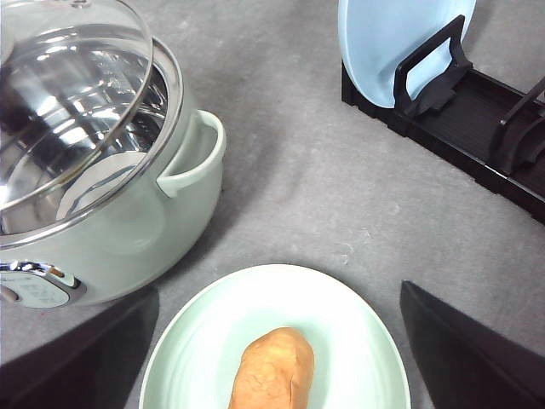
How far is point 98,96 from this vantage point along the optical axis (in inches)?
15.88

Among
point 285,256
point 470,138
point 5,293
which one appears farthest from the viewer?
point 470,138

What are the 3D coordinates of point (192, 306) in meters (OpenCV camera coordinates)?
(-0.075, 0.088, 0.329)

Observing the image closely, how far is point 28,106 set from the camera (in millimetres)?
392

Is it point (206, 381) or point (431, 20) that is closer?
point (206, 381)

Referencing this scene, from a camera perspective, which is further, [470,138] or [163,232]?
[470,138]

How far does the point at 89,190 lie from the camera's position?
408 mm

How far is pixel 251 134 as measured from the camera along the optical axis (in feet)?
1.503

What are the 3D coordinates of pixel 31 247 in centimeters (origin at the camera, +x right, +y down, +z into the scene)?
(-16.6, 3.0, 26.0)

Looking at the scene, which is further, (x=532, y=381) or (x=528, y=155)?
(x=528, y=155)

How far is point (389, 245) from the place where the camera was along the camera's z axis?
14.23 inches

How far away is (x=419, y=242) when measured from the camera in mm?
359

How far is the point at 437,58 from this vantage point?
43.7 cm

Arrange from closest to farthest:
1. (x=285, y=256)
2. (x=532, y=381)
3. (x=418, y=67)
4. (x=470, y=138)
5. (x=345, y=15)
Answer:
1. (x=532, y=381)
2. (x=345, y=15)
3. (x=285, y=256)
4. (x=470, y=138)
5. (x=418, y=67)

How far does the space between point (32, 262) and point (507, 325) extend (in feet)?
1.193

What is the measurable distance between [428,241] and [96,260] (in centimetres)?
28.4

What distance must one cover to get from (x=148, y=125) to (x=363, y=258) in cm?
26.2

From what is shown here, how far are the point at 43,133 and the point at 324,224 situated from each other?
0.311m

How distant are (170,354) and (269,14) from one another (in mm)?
488

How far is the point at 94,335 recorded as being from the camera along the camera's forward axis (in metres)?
0.090

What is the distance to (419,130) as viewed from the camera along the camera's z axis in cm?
40.4

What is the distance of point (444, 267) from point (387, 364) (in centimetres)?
10.5

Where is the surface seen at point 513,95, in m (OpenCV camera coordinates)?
(0.248, -0.115, 0.412)
